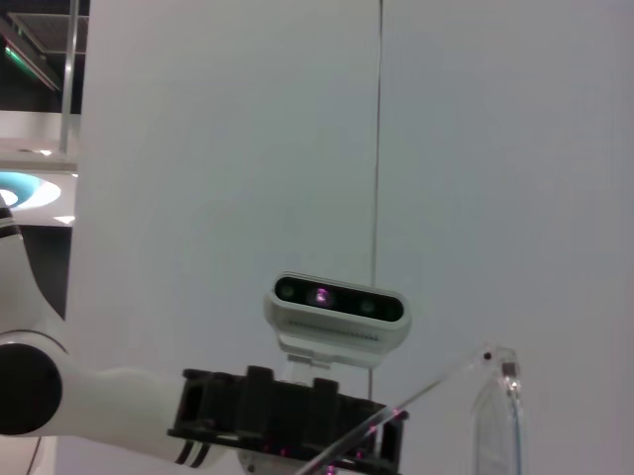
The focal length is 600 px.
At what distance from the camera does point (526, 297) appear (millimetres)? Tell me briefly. The depth of point (526, 297) is 762 mm.
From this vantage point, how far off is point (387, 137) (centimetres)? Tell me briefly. Relative to the camera, point (387, 137) sits at a depth of 77.7 cm.
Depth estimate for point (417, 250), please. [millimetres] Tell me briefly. In this image, the depth of point (417, 250) is roughly 765 mm.
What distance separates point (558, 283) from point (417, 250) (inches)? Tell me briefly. A string stretched from point (558, 283) to point (417, 250) would measure 7.1 in.
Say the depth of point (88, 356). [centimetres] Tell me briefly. The camera sees point (88, 356) at a depth of 74.1 cm.
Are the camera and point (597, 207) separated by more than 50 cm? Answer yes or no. yes
